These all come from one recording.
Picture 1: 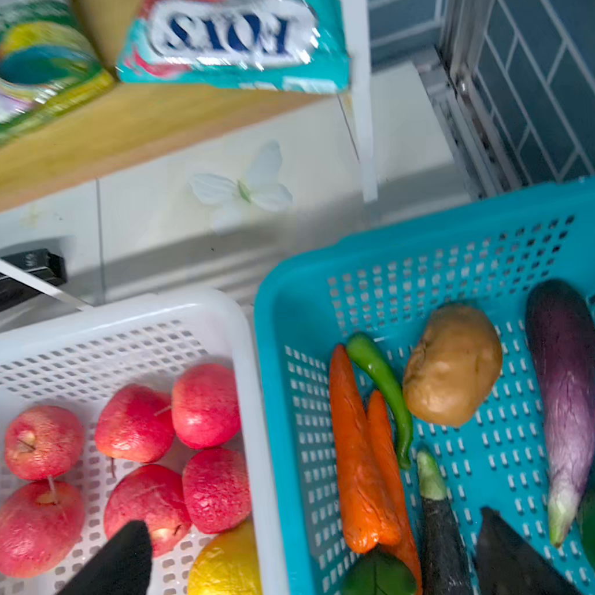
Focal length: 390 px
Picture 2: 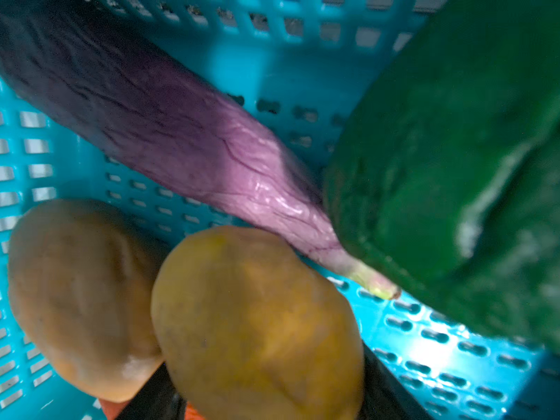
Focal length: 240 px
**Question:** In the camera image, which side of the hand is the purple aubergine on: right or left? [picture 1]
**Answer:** right

